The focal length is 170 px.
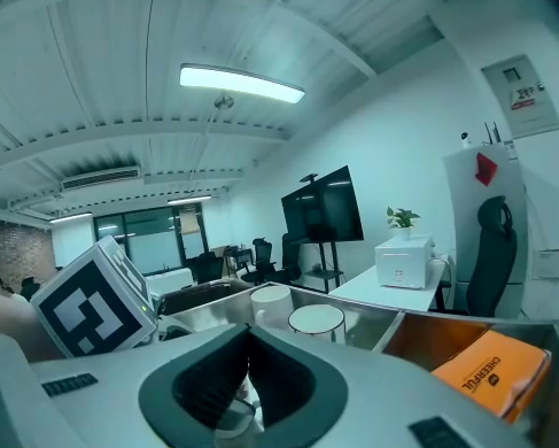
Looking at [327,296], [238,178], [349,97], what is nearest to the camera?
[327,296]

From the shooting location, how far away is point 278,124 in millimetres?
2668

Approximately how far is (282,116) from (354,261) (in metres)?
2.273

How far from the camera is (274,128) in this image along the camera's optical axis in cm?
275.3

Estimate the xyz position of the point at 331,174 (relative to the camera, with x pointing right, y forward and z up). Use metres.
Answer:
(0.521, 1.727, 0.500)

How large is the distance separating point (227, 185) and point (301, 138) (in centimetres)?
274.4

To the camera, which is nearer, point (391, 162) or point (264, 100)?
point (391, 162)

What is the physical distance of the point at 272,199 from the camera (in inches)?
132.40

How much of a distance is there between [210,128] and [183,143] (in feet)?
2.145

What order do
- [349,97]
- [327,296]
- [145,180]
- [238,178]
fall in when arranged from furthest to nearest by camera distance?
[238,178]
[145,180]
[349,97]
[327,296]

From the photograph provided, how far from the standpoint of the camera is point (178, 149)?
254.0 centimetres

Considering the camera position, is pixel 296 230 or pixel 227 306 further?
pixel 296 230

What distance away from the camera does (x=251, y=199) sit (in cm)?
398.7

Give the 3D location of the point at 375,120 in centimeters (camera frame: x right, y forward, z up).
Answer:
(106.8, 168.9, 112.5)

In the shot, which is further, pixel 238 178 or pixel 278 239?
pixel 238 178

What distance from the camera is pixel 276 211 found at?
3.325 m

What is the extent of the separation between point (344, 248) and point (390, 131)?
1.416 meters

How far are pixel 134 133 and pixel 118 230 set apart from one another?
293.4 cm

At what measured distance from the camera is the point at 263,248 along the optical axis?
128.25 inches

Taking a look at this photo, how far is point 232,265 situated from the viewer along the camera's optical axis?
415.9cm

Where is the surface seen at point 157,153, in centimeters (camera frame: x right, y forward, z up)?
(-199.9, 241.0, 125.6)

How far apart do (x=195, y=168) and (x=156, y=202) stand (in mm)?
1434

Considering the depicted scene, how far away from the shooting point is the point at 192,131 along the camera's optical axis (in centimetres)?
197.9
